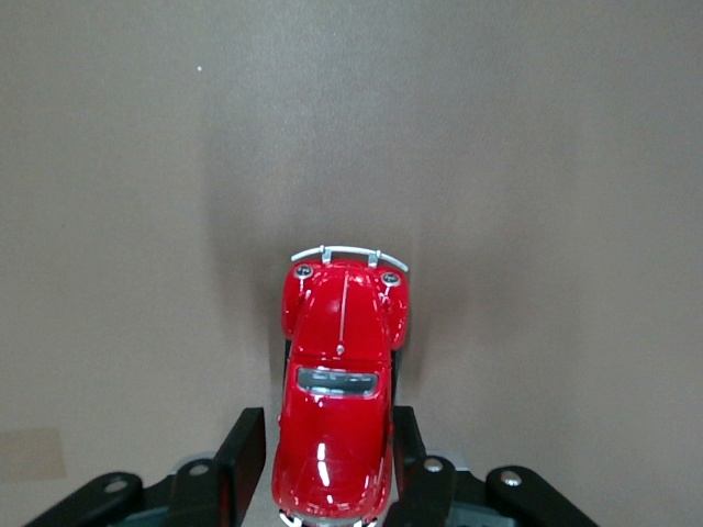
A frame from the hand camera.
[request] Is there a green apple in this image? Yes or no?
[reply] No.
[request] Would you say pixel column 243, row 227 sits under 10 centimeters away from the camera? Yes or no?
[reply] No.
